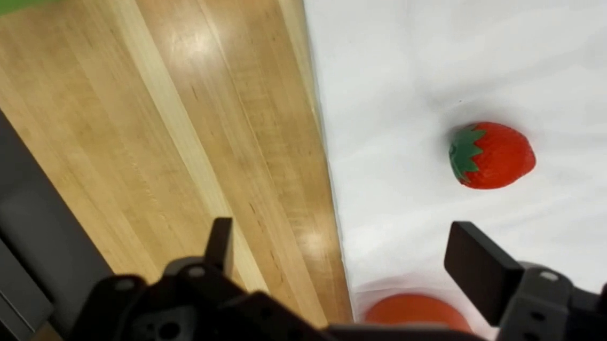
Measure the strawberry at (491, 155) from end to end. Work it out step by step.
Real size ≈ 4.4 cm
Endpoints: (483, 121), (499, 187)
Apparent size = √((499 - 483)² + (187 - 121)²) = 68 px
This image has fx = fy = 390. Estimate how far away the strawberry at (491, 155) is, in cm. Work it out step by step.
Depth = focal length · real size / apparent size = 390 · 4.4 / 68 = 25.2 cm
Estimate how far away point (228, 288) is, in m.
0.104
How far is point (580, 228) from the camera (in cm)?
29.3
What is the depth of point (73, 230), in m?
2.024
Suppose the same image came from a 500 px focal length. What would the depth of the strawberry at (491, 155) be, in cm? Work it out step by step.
Depth = focal length · real size / apparent size = 500 · 4.4 / 68 = 32.4 cm
